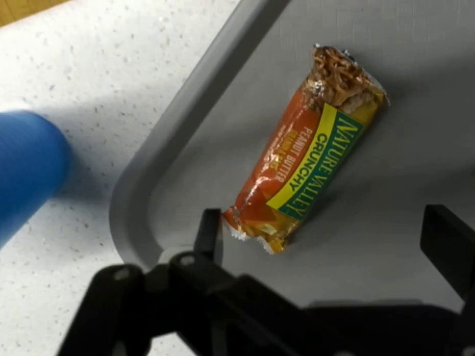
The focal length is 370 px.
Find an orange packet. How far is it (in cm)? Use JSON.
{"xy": [306, 150], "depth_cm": 20.7}
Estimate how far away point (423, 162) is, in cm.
23.2
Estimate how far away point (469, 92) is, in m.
0.218
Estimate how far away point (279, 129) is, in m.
0.212
